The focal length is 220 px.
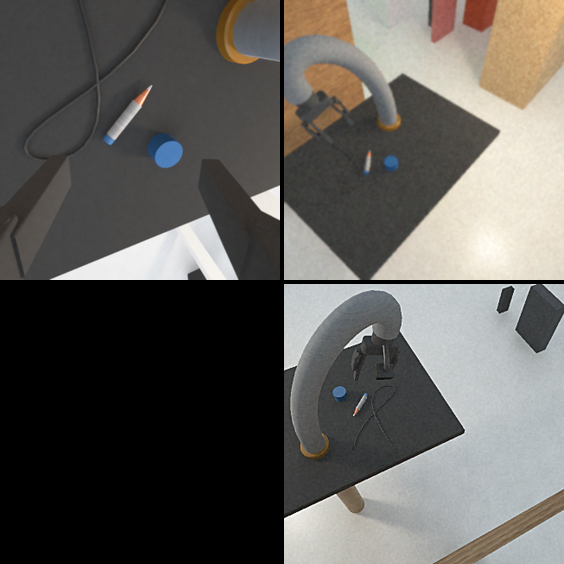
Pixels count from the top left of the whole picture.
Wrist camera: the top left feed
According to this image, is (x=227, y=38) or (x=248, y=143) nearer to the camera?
(x=227, y=38)

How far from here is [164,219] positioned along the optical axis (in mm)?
432

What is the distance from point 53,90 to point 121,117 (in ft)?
0.30

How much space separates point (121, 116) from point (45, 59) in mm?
111

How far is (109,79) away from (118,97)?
0.03 meters

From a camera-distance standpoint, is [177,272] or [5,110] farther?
[177,272]

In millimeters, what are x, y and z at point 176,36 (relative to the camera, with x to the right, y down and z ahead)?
(47, -135, 282)

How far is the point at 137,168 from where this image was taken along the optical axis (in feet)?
1.16

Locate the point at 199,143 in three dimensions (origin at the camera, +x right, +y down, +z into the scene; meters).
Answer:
(0.102, 0.006, 0.376)

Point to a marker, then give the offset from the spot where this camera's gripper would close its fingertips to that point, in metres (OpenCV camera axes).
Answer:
[125, 117], offset (-0.017, -0.048, 0.171)

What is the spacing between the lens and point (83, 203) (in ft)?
1.14

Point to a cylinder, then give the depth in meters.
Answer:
(165,150), 0.320 meters

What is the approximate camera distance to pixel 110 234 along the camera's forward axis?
399 millimetres

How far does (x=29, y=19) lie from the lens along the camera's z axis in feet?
0.73

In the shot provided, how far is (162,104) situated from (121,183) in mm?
143

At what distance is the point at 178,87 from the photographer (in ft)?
1.03

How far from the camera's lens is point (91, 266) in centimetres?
153.3

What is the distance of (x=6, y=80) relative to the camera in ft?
0.79

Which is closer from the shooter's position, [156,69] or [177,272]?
[156,69]
